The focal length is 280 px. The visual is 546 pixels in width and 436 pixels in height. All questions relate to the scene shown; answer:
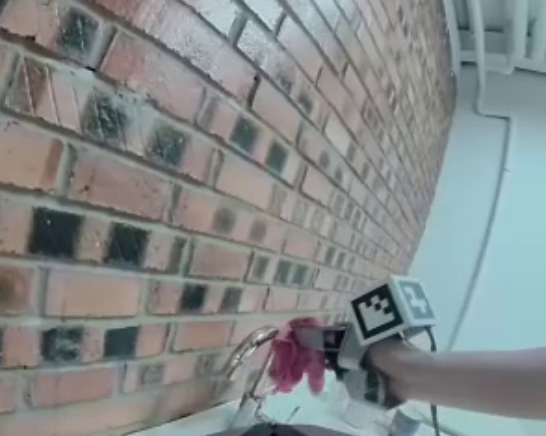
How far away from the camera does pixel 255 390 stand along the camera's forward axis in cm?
43.8

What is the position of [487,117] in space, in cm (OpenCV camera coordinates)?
(136.2, -71.4, 156.7)

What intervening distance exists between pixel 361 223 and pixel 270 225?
40.8cm

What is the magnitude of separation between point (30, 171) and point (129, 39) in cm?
15.6

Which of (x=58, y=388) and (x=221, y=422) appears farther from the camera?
(x=221, y=422)

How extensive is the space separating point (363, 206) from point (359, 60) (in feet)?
1.224

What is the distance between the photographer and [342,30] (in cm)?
52.1

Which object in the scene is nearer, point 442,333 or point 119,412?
point 119,412

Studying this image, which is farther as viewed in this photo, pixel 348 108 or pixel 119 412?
pixel 348 108

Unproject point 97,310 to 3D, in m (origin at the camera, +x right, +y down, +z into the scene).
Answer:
(-0.200, 0.097, 0.273)

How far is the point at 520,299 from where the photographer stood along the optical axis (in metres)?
1.195

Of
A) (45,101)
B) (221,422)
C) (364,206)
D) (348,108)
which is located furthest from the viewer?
(364,206)

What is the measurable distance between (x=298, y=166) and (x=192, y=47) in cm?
26.0

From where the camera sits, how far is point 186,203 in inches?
13.57

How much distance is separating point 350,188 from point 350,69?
10.56 inches

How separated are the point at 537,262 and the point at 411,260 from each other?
0.739 m

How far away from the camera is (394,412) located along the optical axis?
1.965 ft

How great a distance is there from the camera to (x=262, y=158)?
0.431 m

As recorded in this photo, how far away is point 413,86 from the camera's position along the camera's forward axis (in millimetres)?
909

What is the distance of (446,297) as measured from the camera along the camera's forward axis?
4.688 ft

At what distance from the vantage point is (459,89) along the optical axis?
5.602 ft

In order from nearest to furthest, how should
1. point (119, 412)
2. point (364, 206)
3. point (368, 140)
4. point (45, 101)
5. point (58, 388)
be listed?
1. point (45, 101)
2. point (58, 388)
3. point (119, 412)
4. point (368, 140)
5. point (364, 206)

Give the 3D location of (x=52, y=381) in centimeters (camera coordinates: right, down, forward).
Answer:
(-25.4, 17.1, 23.2)
